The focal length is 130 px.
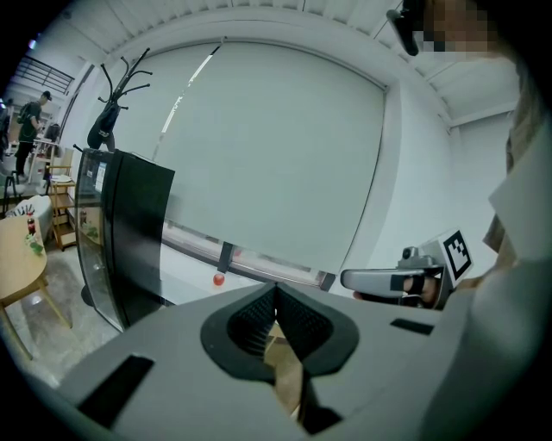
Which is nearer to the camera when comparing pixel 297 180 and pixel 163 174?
pixel 163 174

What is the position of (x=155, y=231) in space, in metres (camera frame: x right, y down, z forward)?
(-0.687, 0.063, 0.589)

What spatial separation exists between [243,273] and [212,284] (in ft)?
0.921

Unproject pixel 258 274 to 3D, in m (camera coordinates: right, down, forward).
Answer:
(-0.147, 0.459, 1.050)

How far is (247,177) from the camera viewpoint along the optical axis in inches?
32.87

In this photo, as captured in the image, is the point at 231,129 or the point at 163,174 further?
the point at 231,129

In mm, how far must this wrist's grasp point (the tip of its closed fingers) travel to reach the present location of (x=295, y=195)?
795

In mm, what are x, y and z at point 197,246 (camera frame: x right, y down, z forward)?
(-730, 247, 1092)

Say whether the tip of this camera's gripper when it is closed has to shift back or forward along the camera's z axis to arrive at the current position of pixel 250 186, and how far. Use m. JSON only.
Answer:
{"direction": "forward", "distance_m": 0.733}

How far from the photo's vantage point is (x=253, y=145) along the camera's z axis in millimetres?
808

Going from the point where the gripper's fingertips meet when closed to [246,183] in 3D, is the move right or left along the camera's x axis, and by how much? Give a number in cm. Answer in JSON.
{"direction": "left", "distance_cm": 20.4}

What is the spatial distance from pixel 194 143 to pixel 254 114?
48.0cm

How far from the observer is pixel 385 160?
786 millimetres

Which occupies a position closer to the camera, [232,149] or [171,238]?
[232,149]

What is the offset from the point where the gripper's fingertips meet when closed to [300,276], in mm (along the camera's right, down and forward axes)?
(231, 484, 1071)

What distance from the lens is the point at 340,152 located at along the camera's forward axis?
0.837 metres

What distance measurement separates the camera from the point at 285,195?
2.819 ft

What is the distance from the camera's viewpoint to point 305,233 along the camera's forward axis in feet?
2.951

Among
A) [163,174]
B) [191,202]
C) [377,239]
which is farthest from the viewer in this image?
[191,202]

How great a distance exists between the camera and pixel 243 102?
2.478ft

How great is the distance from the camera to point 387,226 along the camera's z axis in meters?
0.695

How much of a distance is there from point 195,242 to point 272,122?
125.2 centimetres

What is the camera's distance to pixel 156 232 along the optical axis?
23.60 inches

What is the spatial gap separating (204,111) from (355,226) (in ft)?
4.832

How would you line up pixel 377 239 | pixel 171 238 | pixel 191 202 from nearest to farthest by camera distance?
pixel 377 239 → pixel 191 202 → pixel 171 238

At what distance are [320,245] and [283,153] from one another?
2.311 ft

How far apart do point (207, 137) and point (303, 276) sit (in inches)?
56.14
